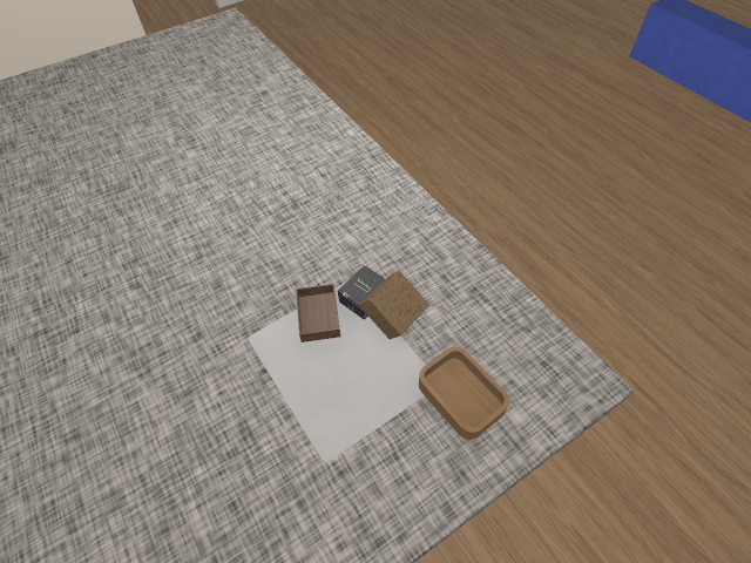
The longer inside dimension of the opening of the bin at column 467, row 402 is 4.5 inches.
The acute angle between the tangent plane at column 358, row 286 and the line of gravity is 90°.
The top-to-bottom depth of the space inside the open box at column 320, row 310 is 0.9 inches.
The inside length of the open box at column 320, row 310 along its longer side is 3.6 inches.
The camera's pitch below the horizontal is 54°.
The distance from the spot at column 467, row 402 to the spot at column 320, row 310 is 11.8 inches.
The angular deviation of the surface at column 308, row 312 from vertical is 90°.
